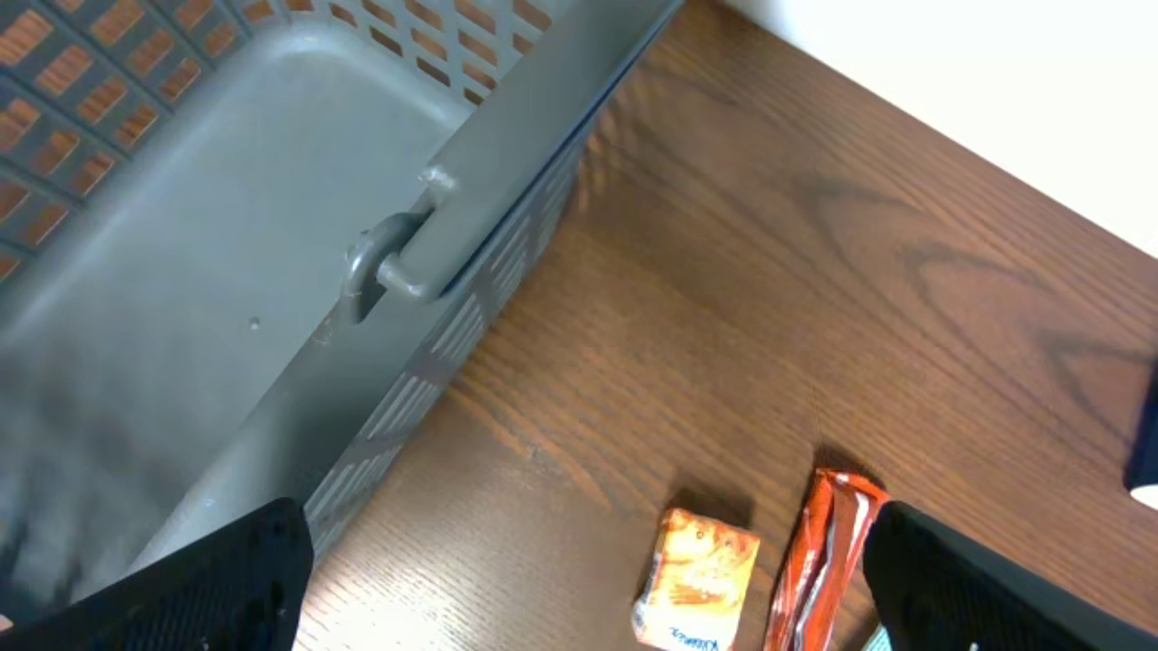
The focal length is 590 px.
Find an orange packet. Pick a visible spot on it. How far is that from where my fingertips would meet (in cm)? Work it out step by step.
Where the fingertips would meet: at (578, 534), depth ≈ 9.5 cm
Orange packet: at (684, 617), depth ≈ 32.0 cm
Forward = object depth - fingertip depth = 32.0 - 9.5 = 22.5 cm
Right of the fingertips ≈ 5.6 cm
Down from the fingertips ≈ 12.6 cm
Total distance = sqrt(forward^2 + right^2 + down^2) = sqrt(22.5^2 + 5.6^2 + 12.6^2) = 26.4 cm
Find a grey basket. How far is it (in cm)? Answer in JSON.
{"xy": [279, 216], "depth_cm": 33.4}
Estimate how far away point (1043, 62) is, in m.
0.34
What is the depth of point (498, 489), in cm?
35.8
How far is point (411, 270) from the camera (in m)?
0.14
